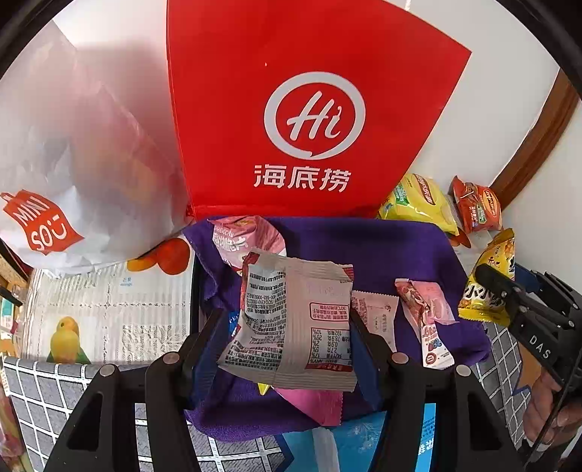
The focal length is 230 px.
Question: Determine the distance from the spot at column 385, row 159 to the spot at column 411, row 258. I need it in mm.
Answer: Around 150 millimeters.

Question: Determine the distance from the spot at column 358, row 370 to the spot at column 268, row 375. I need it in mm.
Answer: Around 39 millimeters.

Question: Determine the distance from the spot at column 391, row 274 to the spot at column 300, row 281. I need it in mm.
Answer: Around 197 millimeters.

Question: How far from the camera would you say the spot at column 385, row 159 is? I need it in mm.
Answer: Estimated at 206 millimeters.

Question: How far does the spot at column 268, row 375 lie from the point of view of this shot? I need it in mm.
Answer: Looks like 86 millimeters.

